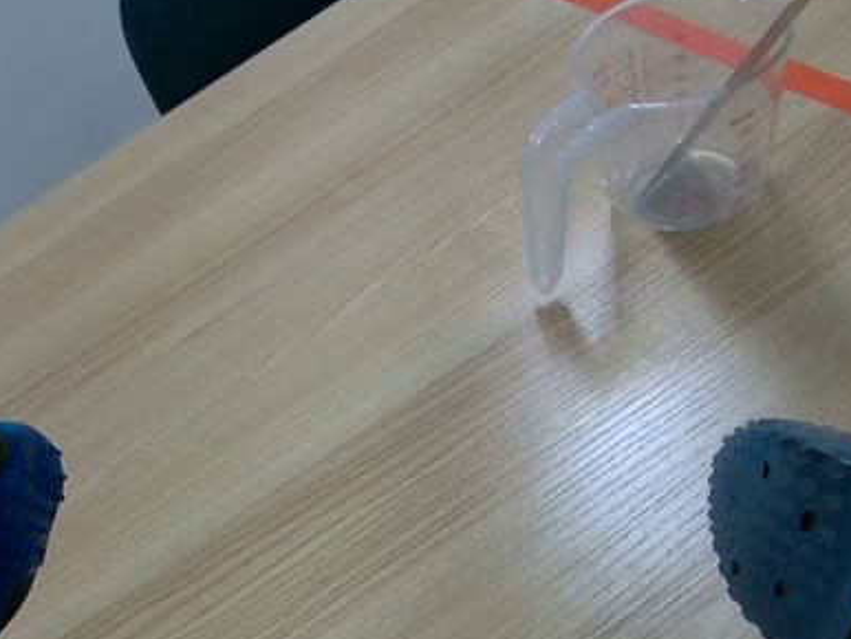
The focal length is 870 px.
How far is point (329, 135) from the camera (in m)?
0.586
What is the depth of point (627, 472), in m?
0.354
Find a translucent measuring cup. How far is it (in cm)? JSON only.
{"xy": [651, 65], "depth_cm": 41.9}
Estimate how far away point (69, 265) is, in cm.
60.8
